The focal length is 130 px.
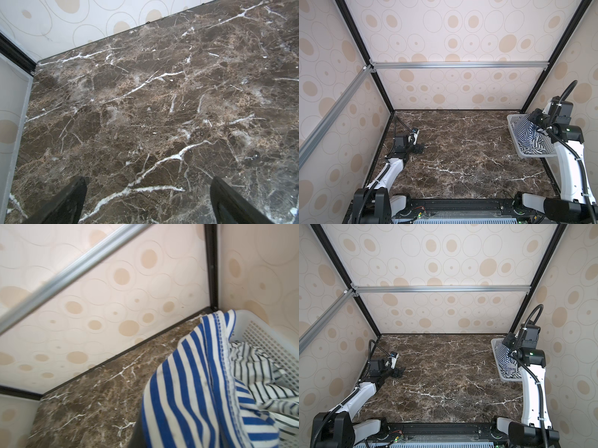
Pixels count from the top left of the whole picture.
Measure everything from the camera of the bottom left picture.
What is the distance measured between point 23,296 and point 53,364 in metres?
0.394

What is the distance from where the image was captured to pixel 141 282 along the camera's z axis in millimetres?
484

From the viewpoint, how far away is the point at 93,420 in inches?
22.51

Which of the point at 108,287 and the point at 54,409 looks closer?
the point at 108,287

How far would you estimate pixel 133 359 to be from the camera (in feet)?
2.131

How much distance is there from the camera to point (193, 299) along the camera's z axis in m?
0.594

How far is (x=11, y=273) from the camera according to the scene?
0.373 m

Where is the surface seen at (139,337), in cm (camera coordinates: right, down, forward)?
(-5.6, 0.8, 70.2)

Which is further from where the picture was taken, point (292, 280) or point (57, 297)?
point (57, 297)

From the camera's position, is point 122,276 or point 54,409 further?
point 54,409

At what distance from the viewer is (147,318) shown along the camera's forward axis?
620mm

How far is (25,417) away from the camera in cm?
76.1

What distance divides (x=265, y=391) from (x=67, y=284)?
2.147 feet

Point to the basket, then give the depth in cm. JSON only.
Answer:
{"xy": [292, 359], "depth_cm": 31.1}

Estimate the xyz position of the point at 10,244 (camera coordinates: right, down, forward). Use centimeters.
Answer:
(-35.9, -22.2, 33.0)

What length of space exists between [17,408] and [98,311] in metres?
0.768

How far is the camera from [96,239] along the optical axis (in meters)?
0.360

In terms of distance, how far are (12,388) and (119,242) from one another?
96.5cm
